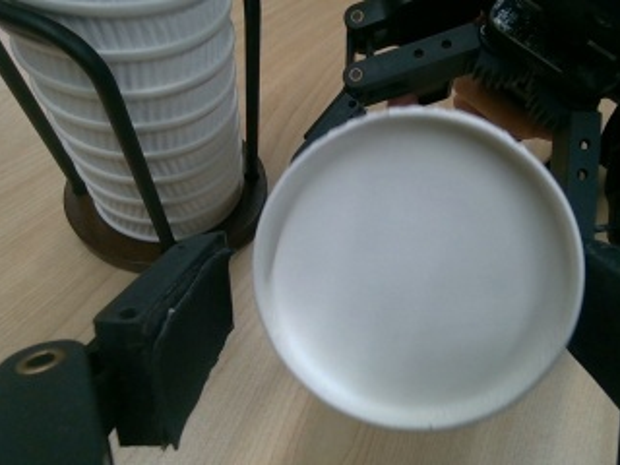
* **distance from camera to point (520, 161):** 61 millimetres
* **distance point (84, 171) to point (202, 310):** 145 millimetres
* **point (84, 171) observed depth:** 195 millimetres
